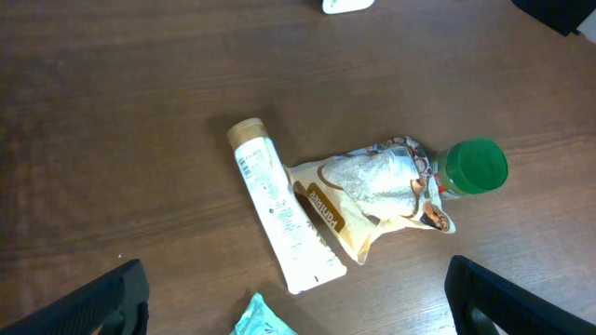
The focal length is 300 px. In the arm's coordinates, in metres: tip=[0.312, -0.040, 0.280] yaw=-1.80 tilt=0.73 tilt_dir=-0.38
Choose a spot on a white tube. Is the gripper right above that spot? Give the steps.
White tube: at (311, 264)
Spot straight below the gripper: (266, 255)
Error right in the image ≈ 0.048 m
Error up in the image ≈ -0.009 m
Image right, in the arm's axes = (cos(yaw), sin(yaw)) = (cos(-1.80), sin(-1.80)) = (-0.227, -0.974)
Image up, in the arm's axes = (-sin(yaw), cos(yaw)) = (0.974, -0.227)
Move = error right · image right + error up · image up = 0.048 · (-0.227, -0.974) + (-0.009) · (0.974, -0.227) = (-0.020, -0.045) m
New position = tip + move = (0.312, -0.040) + (-0.020, -0.045) = (0.292, -0.085) m
Length of the move = √((-0.020)² + (-0.045)²) = 0.049 m
Lined up (within 0.02 m)? 0.049 ≥ 0.02, so no
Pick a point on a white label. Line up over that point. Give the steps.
White label: at (404, 166)
Spot straight below the gripper: (266, 255)
Error right in the image ≈ 0.175 m
Error up in the image ≈ 0.114 m
Image right, in the arm's axes = (cos(yaw), sin(yaw)) = (cos(-1.80), sin(-1.80)) = (-0.227, -0.974)
Image up, in the arm's axes = (-sin(yaw), cos(yaw)) = (0.974, -0.227)
Move = error right · image right + error up · image up = 0.175 · (-0.227, -0.974) + 0.114 · (0.974, -0.227) = (0.071, -0.196) m
New position = tip + move = (0.312, -0.040) + (0.071, -0.196) = (0.383, -0.236) m
Length of the move = √(0.071² + (-0.196)²) = 0.208 m
Lined up before the move (within 0.02 m)? 0.208 ≥ 0.02, so no
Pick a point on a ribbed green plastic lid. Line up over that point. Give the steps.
Ribbed green plastic lid: at (477, 167)
Spot straight below the gripper: (266, 255)
Error right in the image ≈ 0.240 m
Error up in the image ≈ 0.100 m
Image right, in the arm's axes = (cos(yaw), sin(yaw)) = (cos(-1.80), sin(-1.80)) = (-0.227, -0.974)
Image up, in the arm's axes = (-sin(yaw), cos(yaw)) = (0.974, -0.227)
Move = error right · image right + error up · image up = 0.240 · (-0.227, -0.974) + 0.100 · (0.974, -0.227) = (0.043, -0.256) m
New position = tip + move = (0.312, -0.040) + (0.043, -0.256) = (0.355, -0.296) m
Length of the move = √(0.043² + (-0.256)²) = 0.260 m
Lined up before the move (within 0.02 m)? 0.260 ≥ 0.02, so no
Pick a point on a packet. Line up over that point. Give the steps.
Packet: at (369, 187)
Spot straight below the gripper: (266, 255)
Error right in the image ≈ 0.126 m
Error up in the image ≈ 0.084 m
Image right, in the arm's axes = (cos(yaw), sin(yaw)) = (cos(-1.80), sin(-1.80)) = (-0.227, -0.974)
Image up, in the arm's axes = (-sin(yaw), cos(yaw)) = (0.974, -0.227)
Move = error right · image right + error up · image up = 0.126 · (-0.227, -0.974) + 0.084 · (0.974, -0.227) = (0.053, -0.142) m
New position = tip + move = (0.312, -0.040) + (0.053, -0.142) = (0.365, -0.182) m
Length of the move = √(0.053² + (-0.142)²) = 0.152 m
Lined up before the move (within 0.02 m)? 0.152 ≥ 0.02, so no
